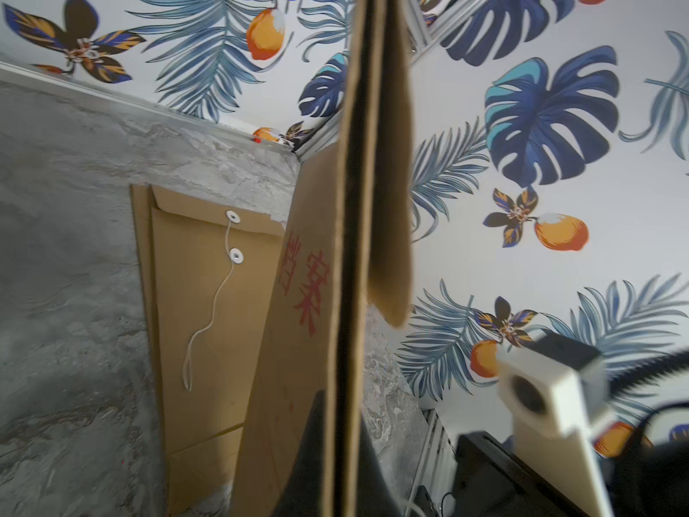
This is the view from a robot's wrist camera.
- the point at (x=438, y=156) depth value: 687 millimeters
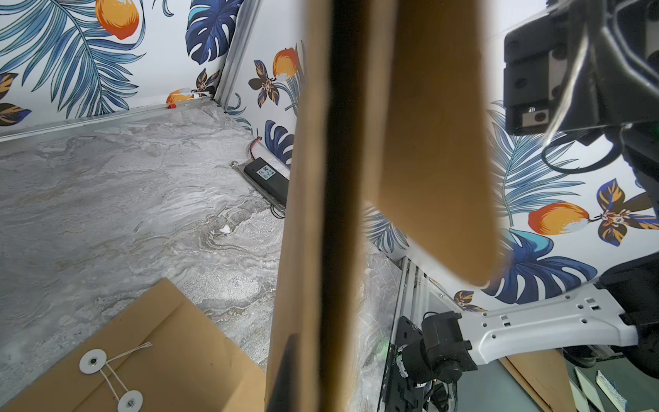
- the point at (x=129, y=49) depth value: 476 millimeters
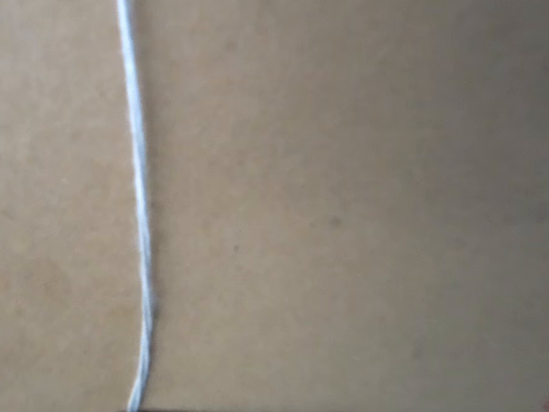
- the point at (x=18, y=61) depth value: 52 millimeters
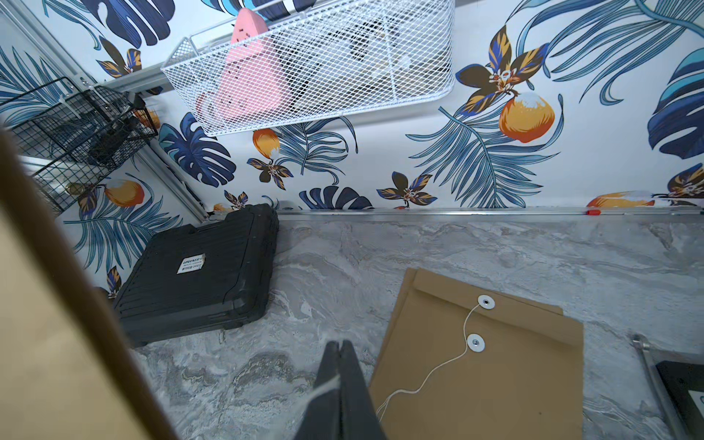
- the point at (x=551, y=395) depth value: 321 millimeters
